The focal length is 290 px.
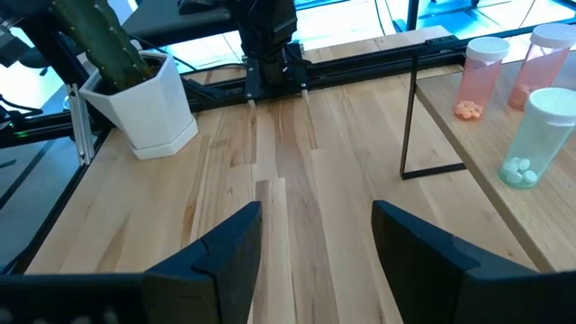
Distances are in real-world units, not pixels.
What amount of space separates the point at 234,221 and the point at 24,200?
0.604m

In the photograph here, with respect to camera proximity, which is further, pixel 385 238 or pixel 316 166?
pixel 316 166

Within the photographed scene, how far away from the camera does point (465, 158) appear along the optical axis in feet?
0.732

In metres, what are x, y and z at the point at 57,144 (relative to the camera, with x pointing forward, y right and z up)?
(0.605, -0.497, 0.037)

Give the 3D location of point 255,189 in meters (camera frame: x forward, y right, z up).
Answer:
(0.427, -0.056, -0.040)

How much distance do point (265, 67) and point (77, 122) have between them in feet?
1.206

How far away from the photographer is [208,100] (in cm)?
59.1

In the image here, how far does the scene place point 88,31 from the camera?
37.3 cm

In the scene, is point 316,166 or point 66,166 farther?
point 66,166

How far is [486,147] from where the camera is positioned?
8.62 inches

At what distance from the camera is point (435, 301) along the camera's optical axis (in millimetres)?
67

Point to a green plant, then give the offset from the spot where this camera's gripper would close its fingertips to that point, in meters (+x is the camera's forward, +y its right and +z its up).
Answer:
(106, 45), offset (0.286, -0.267, 0.179)

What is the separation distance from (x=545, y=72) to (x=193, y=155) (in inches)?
18.42

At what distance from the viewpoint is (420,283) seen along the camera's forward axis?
7.3cm

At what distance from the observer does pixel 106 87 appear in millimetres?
455

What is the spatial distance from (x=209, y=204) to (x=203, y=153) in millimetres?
120

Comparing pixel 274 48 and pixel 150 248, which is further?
pixel 274 48

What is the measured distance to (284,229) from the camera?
371 millimetres
